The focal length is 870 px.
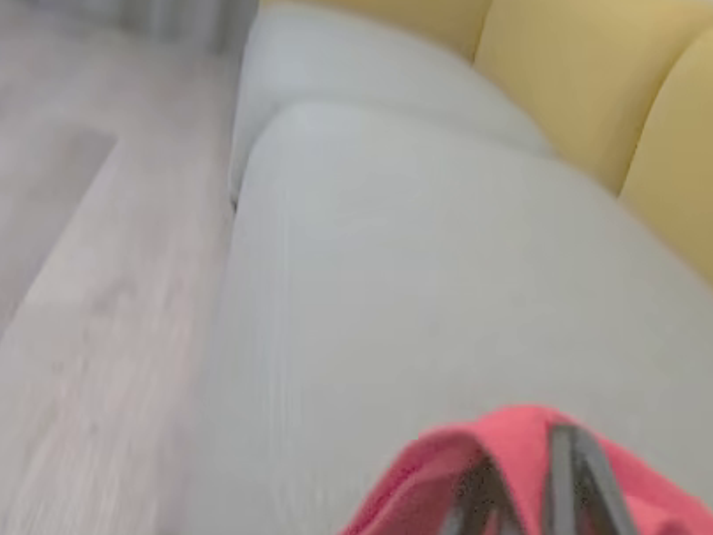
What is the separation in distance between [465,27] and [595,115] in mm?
1070

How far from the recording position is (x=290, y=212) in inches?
36.11

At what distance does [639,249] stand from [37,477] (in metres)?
0.736

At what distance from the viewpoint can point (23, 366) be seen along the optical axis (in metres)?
1.168

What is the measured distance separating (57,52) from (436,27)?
110.5 cm

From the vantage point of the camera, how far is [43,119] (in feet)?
7.019

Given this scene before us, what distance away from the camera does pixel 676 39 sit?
1.438 meters

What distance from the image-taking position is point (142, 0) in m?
3.403

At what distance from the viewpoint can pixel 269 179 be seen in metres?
1.074

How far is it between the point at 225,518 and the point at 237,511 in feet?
0.038

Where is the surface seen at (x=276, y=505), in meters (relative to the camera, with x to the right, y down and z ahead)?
(-0.044, 0.131, 0.480)

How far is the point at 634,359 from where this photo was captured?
68.5 centimetres

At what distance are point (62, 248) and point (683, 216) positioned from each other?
3.242 feet

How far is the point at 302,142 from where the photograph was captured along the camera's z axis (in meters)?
1.165

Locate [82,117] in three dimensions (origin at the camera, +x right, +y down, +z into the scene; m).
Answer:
(-0.622, -0.340, 2.221)

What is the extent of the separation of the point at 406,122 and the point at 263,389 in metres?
0.817

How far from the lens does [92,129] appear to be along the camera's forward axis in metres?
2.163

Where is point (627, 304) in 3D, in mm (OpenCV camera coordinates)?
(265, 34, 821)
